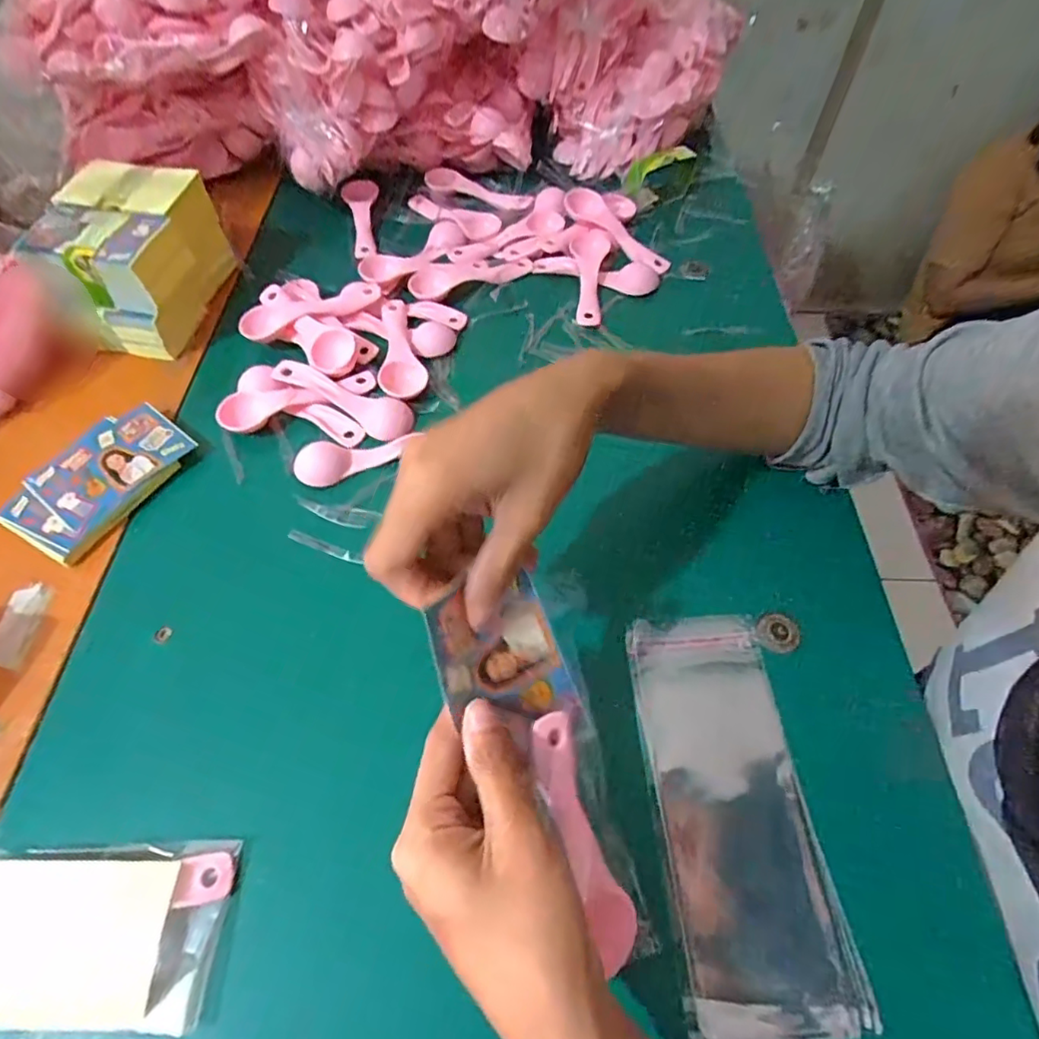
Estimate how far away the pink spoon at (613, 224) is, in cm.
51.4
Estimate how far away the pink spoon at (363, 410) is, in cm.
42.5
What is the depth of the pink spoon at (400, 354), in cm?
45.3
